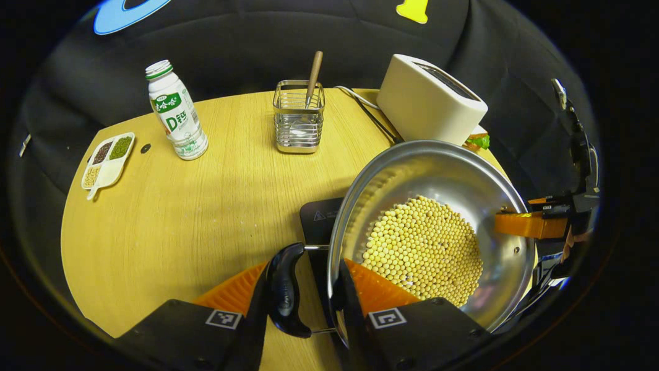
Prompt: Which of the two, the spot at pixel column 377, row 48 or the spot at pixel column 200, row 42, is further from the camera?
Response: the spot at pixel column 377, row 48

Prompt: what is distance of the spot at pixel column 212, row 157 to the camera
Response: 0.297 meters

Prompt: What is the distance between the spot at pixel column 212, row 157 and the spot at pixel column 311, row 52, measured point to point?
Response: 0.417 meters

